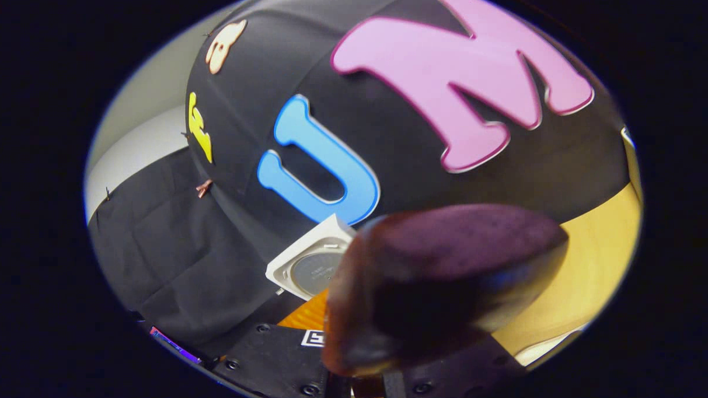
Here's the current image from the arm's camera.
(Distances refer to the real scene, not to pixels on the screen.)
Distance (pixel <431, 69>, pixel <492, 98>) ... 0.093 metres
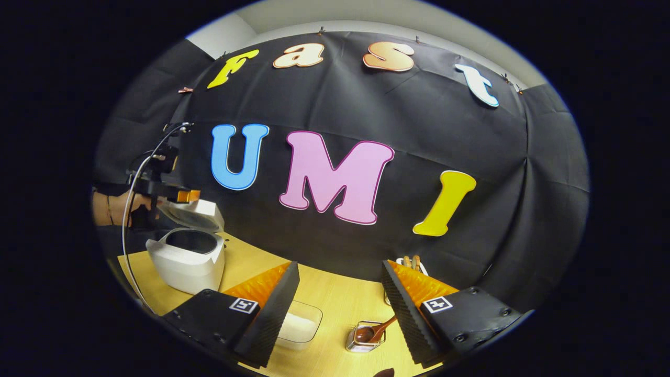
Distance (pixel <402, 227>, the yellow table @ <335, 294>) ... 0.385 metres
